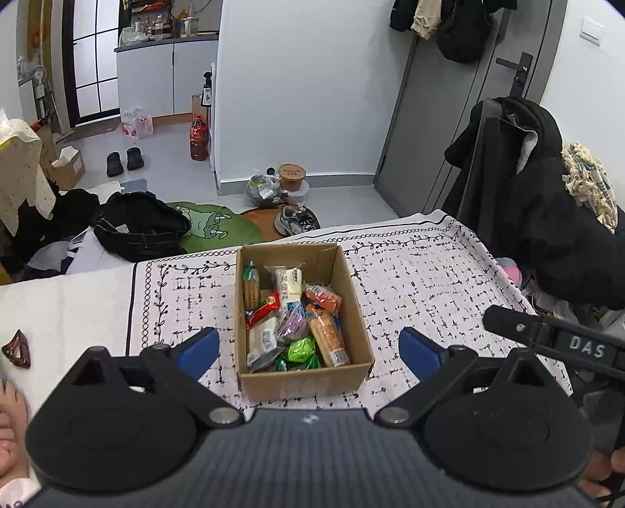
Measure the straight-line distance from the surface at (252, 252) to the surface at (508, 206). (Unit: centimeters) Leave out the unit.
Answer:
54.9
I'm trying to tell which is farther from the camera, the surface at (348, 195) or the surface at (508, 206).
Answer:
surface at (348, 195)
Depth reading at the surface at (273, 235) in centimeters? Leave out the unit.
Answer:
124.1
